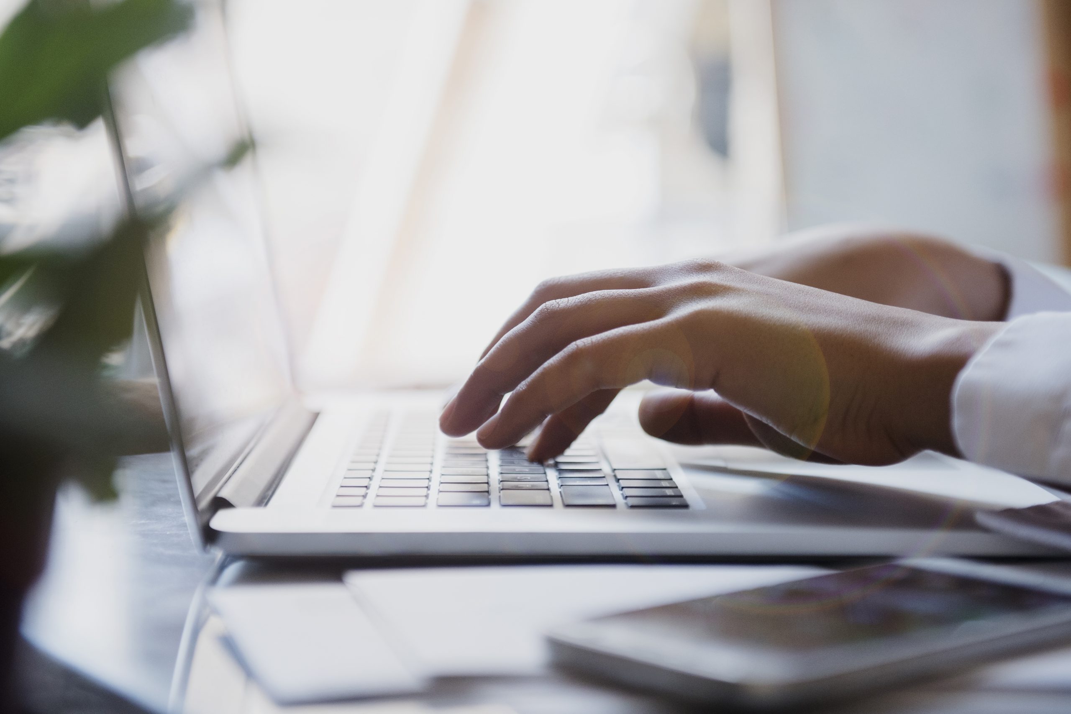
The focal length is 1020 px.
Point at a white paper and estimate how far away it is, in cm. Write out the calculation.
Position in the image: (528, 607)
Endpoints: (377, 620), (821, 571)
Span in pixels = √((821 − 377)² + (620 − 571)²) = 447 px
Actual span ≈ 11.2 cm
Depth = focal length × actual span ÷ span in pixels = 1020 × 11.2 ÷ 447 = 25.6 cm
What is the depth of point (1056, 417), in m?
0.287
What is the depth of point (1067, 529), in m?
0.280
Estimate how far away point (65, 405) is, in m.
0.201
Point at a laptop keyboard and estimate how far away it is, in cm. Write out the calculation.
Position in the image: (495, 473)
Endpoints: (347, 464), (675, 483)
Span in pixels = √((675 − 347)² + (483 − 464)²) = 329 px
Actual span ≈ 11.2 cm
Depth = focal length × actual span ÷ span in pixels = 1020 × 11.2 ÷ 329 = 34.7 cm
